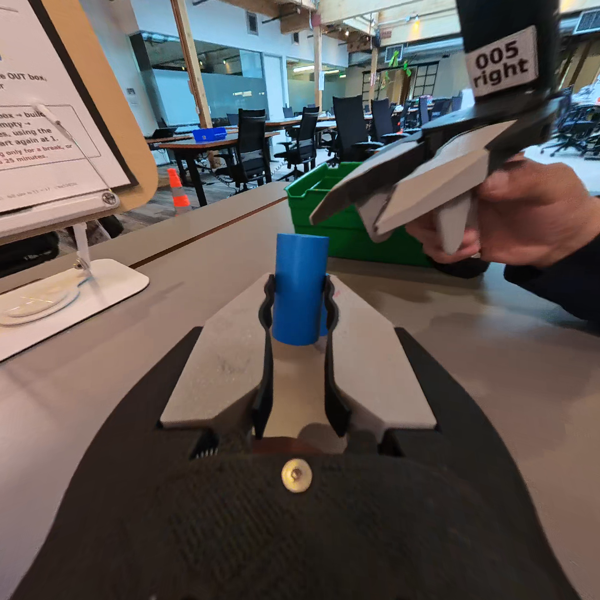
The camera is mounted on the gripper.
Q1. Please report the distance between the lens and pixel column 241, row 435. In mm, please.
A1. Pixel column 241, row 435 sits about 60 mm away.

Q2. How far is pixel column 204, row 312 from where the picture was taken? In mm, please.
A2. Approximately 302 mm.

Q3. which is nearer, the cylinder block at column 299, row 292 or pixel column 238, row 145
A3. It's the cylinder block at column 299, row 292.

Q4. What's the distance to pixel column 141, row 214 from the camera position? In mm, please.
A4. Estimated at 3275 mm.

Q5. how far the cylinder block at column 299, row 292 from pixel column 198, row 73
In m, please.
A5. Estimated: 6.65 m.

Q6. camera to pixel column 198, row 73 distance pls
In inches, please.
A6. Its depth is about 189 in.

